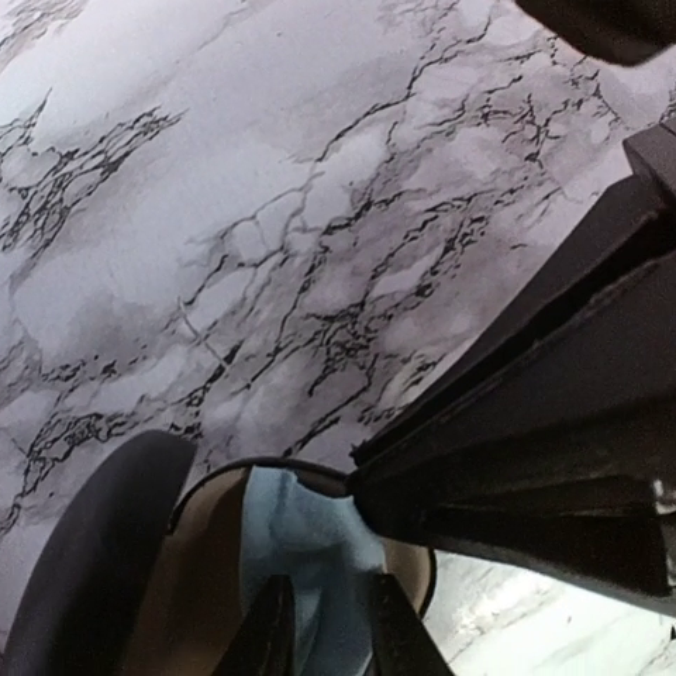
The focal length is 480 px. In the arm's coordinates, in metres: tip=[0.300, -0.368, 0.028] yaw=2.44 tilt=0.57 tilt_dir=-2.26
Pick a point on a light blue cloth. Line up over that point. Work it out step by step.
Light blue cloth: at (306, 535)
Where the gripper would land: (332, 595)
Offset right in the picture: about -0.005 m
Offset up in the picture: about 0.014 m
Picture right, in the arm's axes = (cos(yaw), sin(yaw)) = (cos(2.44), sin(2.44)) = (-0.764, 0.645)
Picture up, in the arm's axes = (-sin(yaw), cos(yaw)) = (-0.645, -0.764)
Move = offset right * picture right + offset up * picture up = -0.005 * (-0.764, 0.645) + 0.014 * (-0.645, -0.764) = (-0.005, -0.014) m
Target = tip + move = (0.300, -0.368) + (-0.005, -0.014) = (0.295, -0.382) m
Distance to move = sqrt((-0.005)^2 + (-0.014)^2) = 0.015 m
Lined up to begin with (within 0.02 m)? 0.015 < 0.02, so yes
